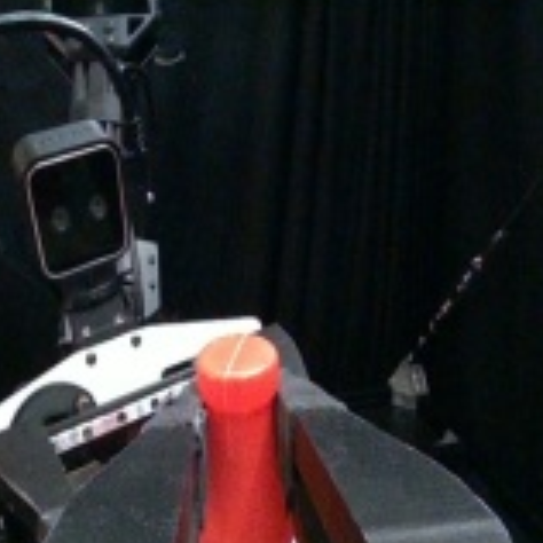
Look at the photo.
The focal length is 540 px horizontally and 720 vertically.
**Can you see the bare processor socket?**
No

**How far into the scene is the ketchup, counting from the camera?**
12.0 centimeters

